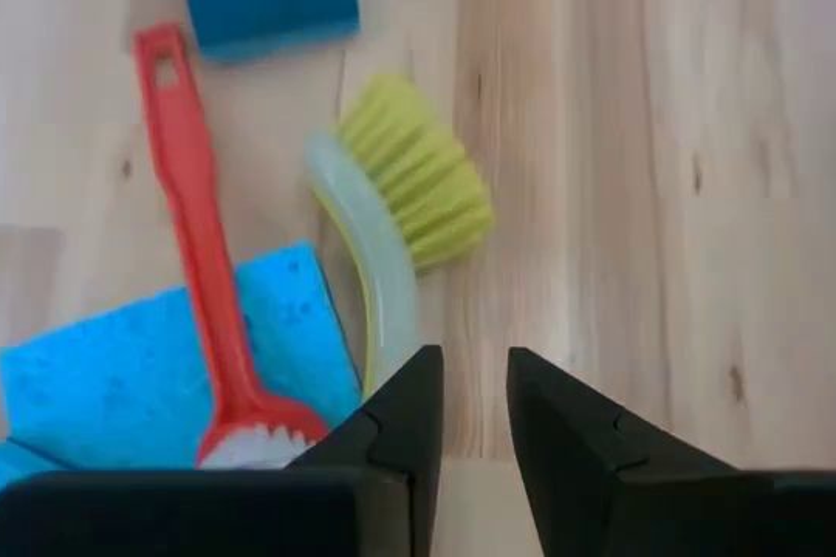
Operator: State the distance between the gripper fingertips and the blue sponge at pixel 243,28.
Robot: approximately 16.0 cm
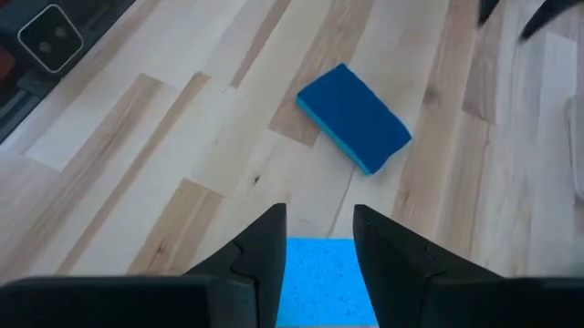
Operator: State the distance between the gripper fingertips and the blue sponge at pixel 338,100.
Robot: approximately 19.3 cm
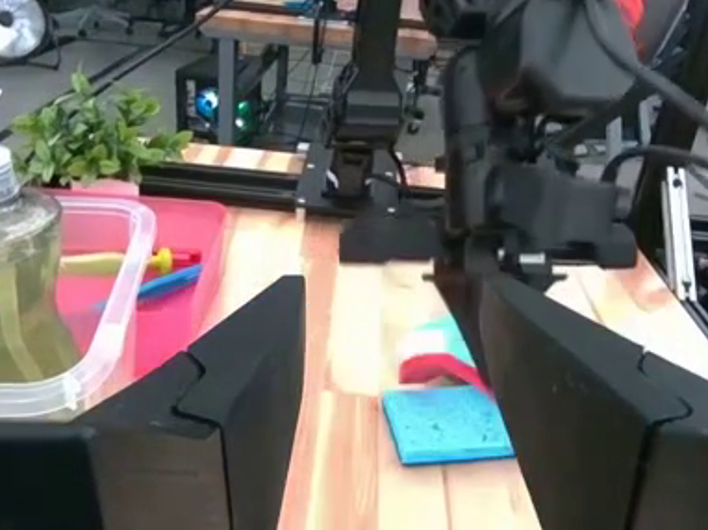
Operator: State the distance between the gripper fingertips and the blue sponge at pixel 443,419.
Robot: approximately 35.8 cm
